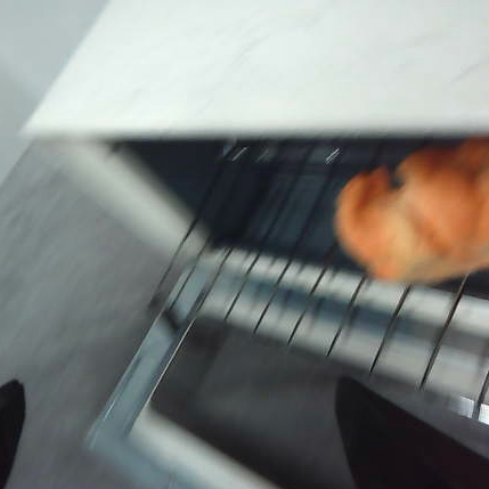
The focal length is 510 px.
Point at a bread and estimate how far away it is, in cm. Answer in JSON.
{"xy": [458, 217], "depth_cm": 21.1}
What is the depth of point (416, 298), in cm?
27.5
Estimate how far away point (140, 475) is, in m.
0.378
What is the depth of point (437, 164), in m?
0.221
